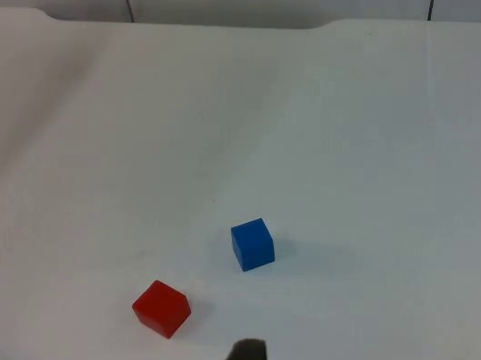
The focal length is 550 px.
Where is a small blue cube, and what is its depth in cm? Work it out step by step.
Pixel: (253, 245)
Edge pixels: (246, 223), (260, 266)
Size in pixels = √((260 - 246)² + (266 - 223)²) = 45 px
Real size ≈ 3.9 cm
Depth = focal length · real size / size in pixels = 550 · 3.9 / 45 = 47.7 cm
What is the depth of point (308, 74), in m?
0.65
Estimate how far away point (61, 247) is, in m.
0.50
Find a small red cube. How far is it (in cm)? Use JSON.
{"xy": [162, 309], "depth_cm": 42.1}
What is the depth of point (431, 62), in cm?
66.0
